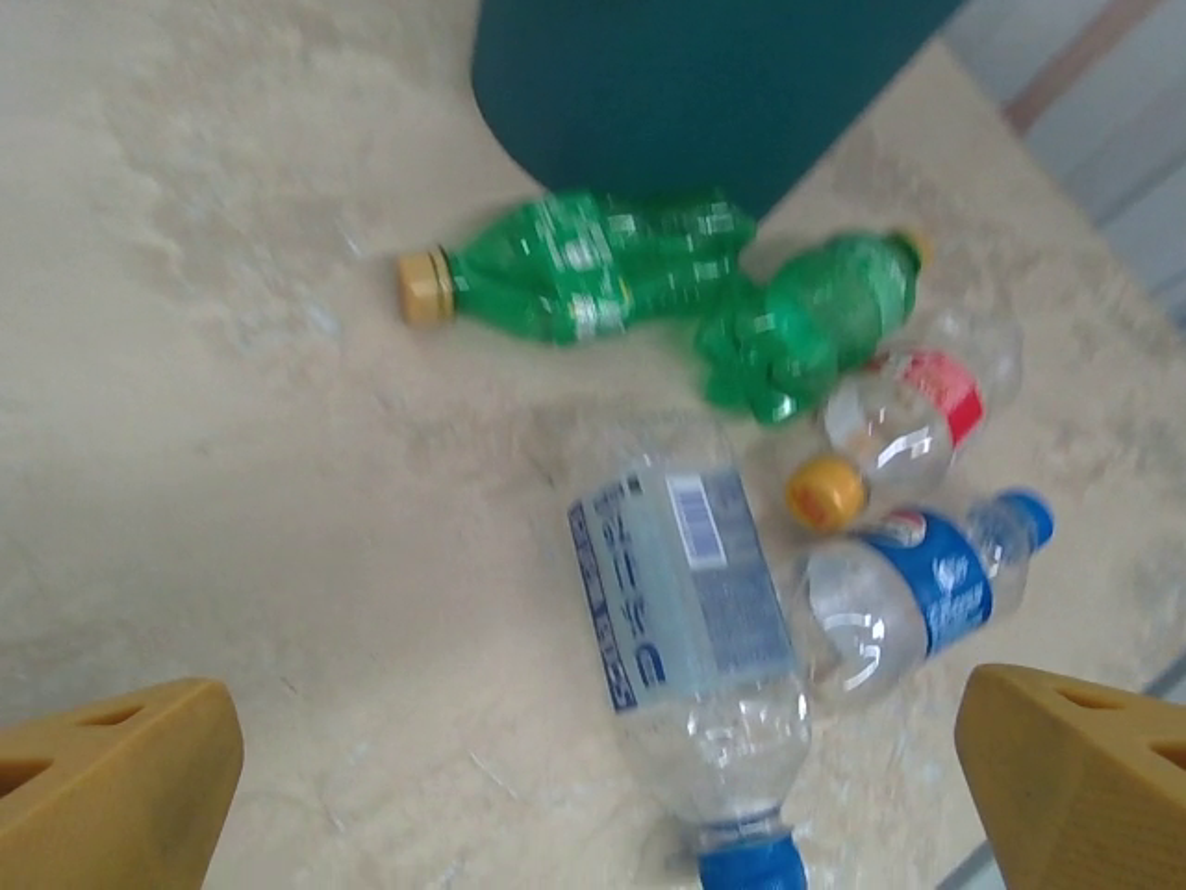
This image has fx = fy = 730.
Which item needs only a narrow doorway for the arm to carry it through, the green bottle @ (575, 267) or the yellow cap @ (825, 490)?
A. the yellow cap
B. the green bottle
A.
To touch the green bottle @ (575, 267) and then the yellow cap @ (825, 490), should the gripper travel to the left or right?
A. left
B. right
B.
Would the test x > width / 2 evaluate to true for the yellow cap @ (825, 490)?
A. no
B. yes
B.
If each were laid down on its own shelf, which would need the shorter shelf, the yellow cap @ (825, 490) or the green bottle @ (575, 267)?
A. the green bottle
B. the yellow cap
B.
